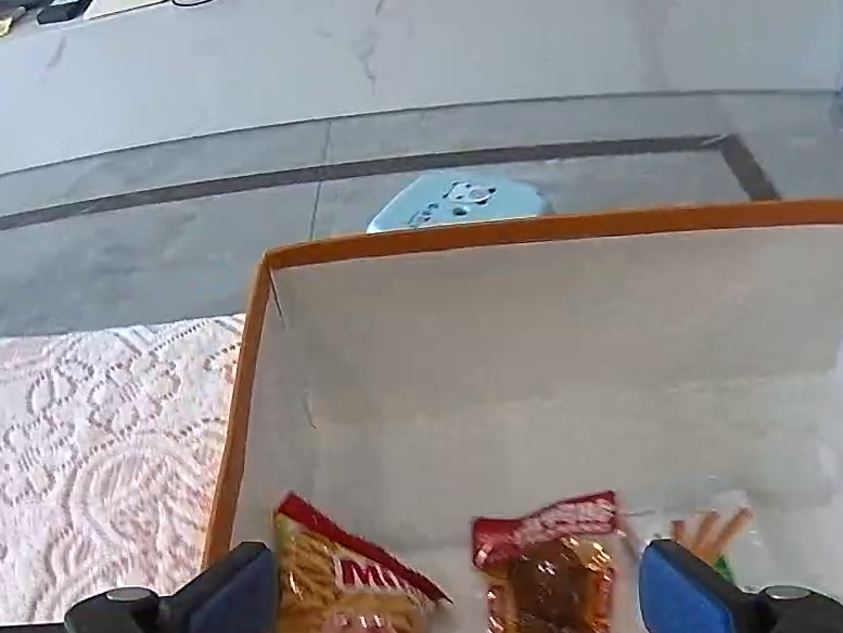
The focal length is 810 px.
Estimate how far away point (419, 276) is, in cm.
34.9
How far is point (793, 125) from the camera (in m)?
1.46
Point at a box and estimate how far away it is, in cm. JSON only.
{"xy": [426, 380], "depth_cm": 39.0}
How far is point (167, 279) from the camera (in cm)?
122.3
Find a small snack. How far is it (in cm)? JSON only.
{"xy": [547, 561], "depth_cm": 32.9}
